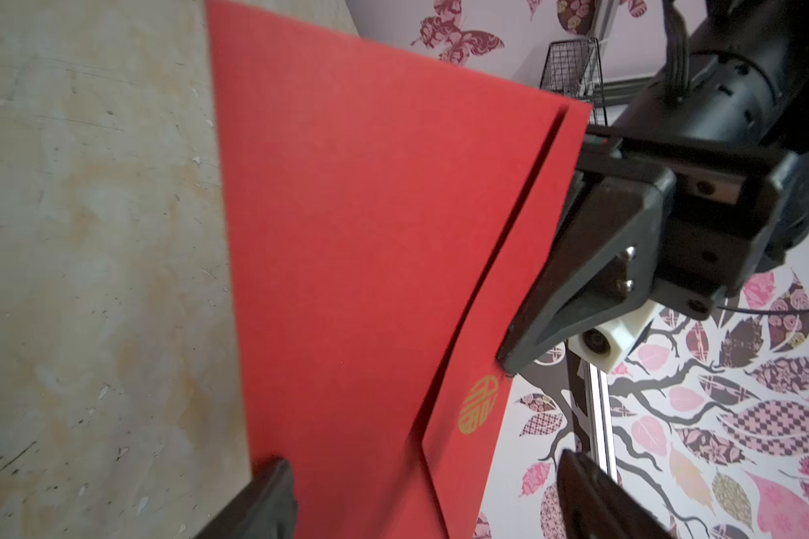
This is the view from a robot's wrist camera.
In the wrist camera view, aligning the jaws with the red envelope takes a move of one centimetre left and eight centimetres up.
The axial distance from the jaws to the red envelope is two centimetres.
